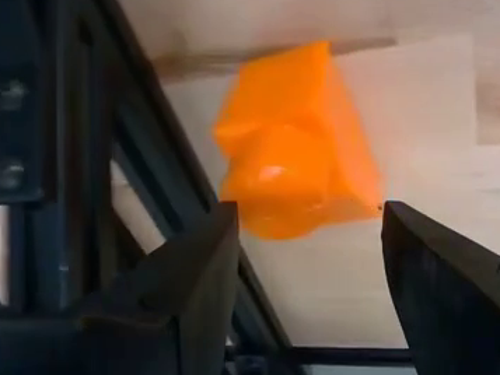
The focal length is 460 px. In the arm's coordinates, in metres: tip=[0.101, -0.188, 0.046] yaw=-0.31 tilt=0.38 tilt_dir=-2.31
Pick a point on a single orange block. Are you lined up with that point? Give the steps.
Single orange block: at (292, 160)
Spot straight below the gripper: (317, 204)
Gap right in the picture: about -0.007 m
Gap up in the picture: about 0.010 m
Picture right, in the arm's axes = (cos(yaw), sin(yaw)) = (cos(-0.31), sin(-0.31)) = (0.952, -0.305)
Picture up, in the arm's axes = (-sin(yaw), cos(yaw)) = (0.305, 0.952)
Move = gap right * picture right + gap up * picture up = -0.007 * (0.952, -0.305) + 0.010 * (0.305, 0.952) = (-0.004, 0.012) m
Goal = tip + move = (0.101, -0.188) + (-0.004, 0.012) = (0.097, -0.176) m
Distance to move = sqrt((-0.004)^2 + 0.012^2) = 0.013 m
Lined up (within 0.02 m)? 0.013 < 0.02, so yes
